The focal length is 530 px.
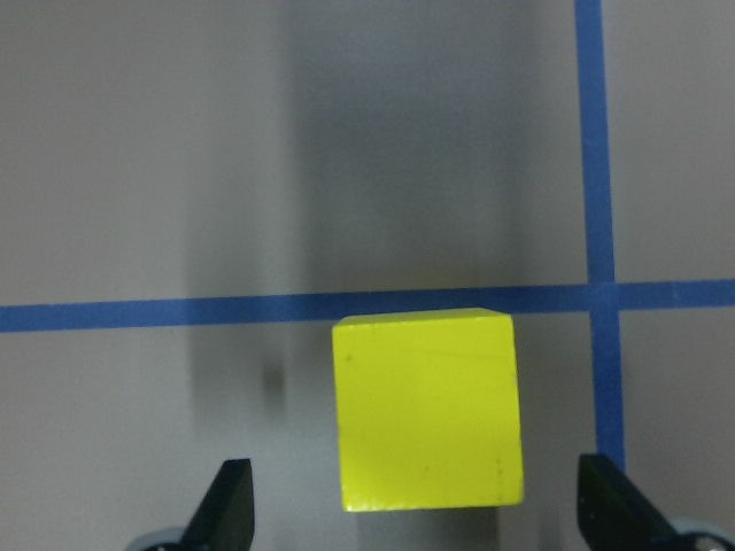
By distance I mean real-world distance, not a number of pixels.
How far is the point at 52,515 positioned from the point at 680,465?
8.99 inches

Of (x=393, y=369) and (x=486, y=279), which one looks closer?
(x=393, y=369)

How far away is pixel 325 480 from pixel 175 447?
0.056 metres

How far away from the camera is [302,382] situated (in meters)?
0.194

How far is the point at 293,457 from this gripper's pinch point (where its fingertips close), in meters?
0.053

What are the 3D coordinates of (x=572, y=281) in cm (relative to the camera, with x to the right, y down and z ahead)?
(7.3, 0.1, 19.2)

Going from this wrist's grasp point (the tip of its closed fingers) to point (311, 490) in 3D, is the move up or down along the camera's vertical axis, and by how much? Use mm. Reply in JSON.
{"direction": "down", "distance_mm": 20}

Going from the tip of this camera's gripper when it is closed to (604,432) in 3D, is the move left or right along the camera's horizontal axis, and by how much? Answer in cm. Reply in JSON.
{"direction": "right", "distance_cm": 7.1}

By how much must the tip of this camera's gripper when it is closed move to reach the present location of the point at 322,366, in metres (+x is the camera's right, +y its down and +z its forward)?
(-0.030, -0.025, 0.034)

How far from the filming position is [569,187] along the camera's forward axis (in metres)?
0.193

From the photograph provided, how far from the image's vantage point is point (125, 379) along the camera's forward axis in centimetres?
19.5

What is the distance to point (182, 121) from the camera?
0.650ft

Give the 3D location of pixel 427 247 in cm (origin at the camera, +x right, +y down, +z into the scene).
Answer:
(2.1, -1.1, 19.4)

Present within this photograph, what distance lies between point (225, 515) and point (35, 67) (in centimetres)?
18.2

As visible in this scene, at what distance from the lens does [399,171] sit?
19.6 centimetres

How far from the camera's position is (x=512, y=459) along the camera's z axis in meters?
0.132

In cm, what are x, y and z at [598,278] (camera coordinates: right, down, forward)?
(8.2, 0.0, 19.2)

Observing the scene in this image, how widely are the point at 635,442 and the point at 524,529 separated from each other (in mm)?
51

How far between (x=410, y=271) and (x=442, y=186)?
33 millimetres

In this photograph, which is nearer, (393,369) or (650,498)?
(393,369)

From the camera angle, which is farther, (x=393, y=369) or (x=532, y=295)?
(x=532, y=295)

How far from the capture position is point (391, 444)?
0.438 feet

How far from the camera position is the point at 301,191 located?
0.644 feet

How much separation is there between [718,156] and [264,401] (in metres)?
0.187

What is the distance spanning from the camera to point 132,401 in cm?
19.5
